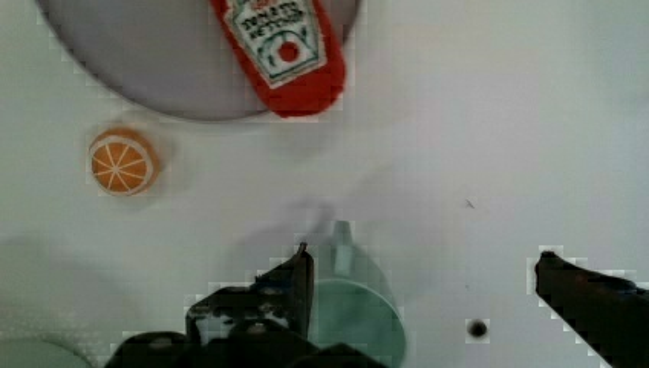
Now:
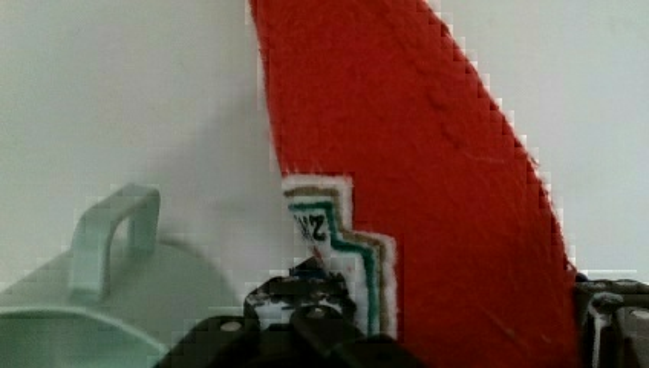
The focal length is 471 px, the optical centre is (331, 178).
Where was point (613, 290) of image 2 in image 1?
on the gripper
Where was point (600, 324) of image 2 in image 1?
on the gripper
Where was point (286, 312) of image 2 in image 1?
on the gripper
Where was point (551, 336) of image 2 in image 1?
on the gripper
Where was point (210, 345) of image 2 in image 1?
on the gripper
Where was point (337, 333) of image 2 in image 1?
on the gripper
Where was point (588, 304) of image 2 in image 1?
on the gripper
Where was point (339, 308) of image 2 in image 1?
on the gripper
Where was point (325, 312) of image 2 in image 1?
on the gripper
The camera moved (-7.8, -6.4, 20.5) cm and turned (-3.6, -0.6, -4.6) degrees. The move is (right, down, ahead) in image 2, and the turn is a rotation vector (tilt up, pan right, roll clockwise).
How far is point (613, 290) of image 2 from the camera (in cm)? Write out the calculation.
Same point in image 1: it moves with the camera, so can't triangulate
Estimated depth ≈ 12.5 cm
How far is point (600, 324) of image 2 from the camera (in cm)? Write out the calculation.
Same point in image 1: it moves with the camera, so can't triangulate
Estimated depth ≈ 11.4 cm
